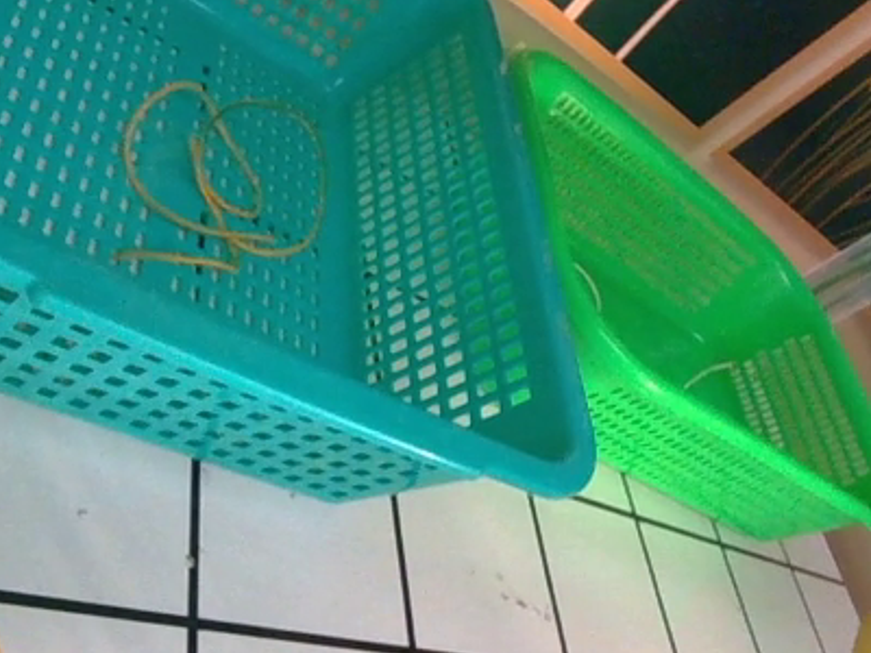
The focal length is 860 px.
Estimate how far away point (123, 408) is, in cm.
27.5
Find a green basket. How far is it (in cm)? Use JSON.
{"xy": [730, 340], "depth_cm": 72.5}
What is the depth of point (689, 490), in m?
0.537
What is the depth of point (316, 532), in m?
0.343
